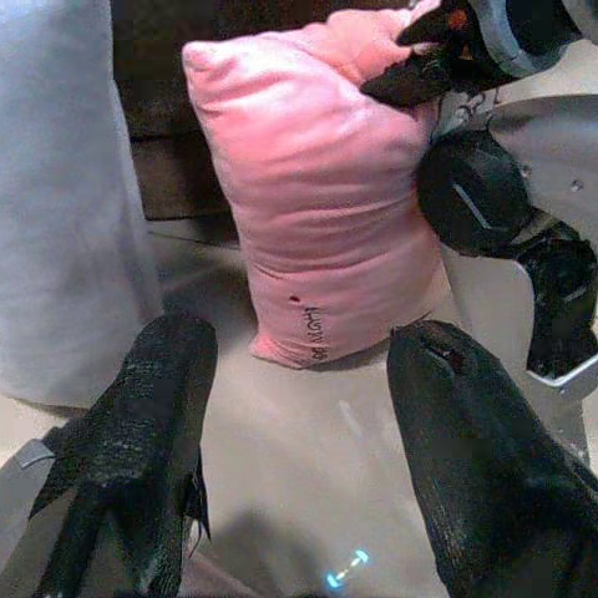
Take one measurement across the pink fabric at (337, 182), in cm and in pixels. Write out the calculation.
Physical span: about 15.3 cm
Endpoints: (232, 208), (415, 164)
Apparent span = sqrt((415 - 232)^2 + (208 - 164)^2) = 188 px
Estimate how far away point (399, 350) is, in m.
0.10
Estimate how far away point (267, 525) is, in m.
0.53
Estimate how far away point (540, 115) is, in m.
0.31
